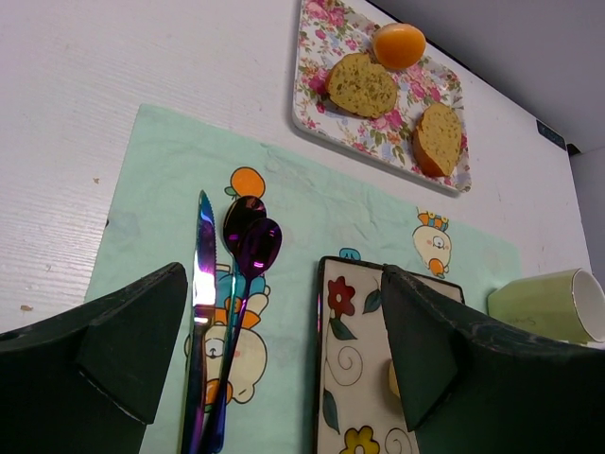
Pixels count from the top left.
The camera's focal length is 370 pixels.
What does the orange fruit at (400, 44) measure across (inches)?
3 in.
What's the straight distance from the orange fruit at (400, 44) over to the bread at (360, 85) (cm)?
11 cm.
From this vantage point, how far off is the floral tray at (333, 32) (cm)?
48 cm.
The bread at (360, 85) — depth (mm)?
427 mm.
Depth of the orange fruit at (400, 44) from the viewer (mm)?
480 mm.
